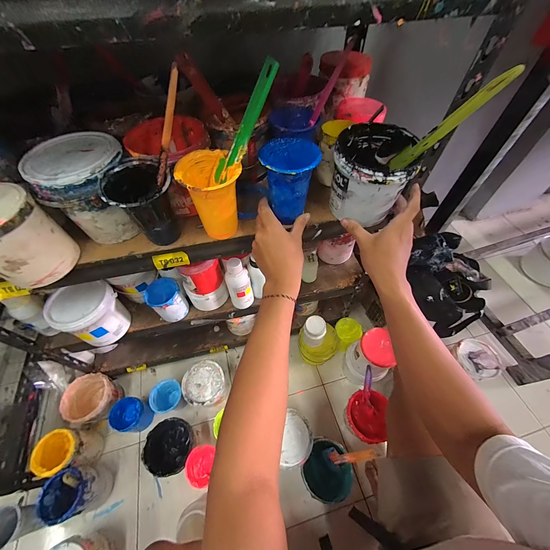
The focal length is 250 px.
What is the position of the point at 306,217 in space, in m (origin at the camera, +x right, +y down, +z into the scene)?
(0.053, -0.098, 0.414)

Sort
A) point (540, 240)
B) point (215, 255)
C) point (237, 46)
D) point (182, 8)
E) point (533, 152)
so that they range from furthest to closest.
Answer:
point (533, 152)
point (540, 240)
point (237, 46)
point (215, 255)
point (182, 8)

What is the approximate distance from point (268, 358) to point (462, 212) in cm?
130.2

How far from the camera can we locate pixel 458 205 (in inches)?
33.49

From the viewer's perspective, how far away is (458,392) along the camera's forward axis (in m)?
0.323

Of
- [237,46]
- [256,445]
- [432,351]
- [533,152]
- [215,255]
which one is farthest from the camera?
[533,152]

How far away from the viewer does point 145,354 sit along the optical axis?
2.616 feet

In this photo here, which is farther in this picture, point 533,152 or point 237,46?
point 533,152

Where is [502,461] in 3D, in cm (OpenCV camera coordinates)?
(24.0, 19.6, 25.9)

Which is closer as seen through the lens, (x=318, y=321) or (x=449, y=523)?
(x=449, y=523)

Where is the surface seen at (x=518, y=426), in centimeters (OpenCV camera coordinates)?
(74.1, 46.2, 74.8)

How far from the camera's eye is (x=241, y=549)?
0.638 ft

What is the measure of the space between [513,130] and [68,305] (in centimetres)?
115.9

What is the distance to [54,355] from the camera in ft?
2.004

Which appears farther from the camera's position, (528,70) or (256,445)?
(528,70)

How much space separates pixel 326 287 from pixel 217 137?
436 millimetres

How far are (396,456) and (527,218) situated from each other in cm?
137.6

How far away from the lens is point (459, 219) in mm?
1183

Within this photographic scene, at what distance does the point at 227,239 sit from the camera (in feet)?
1.384

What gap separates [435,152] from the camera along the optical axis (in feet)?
1.236

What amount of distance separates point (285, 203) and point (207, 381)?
1.928 feet

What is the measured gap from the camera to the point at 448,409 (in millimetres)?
330

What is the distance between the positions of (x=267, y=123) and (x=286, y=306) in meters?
0.303
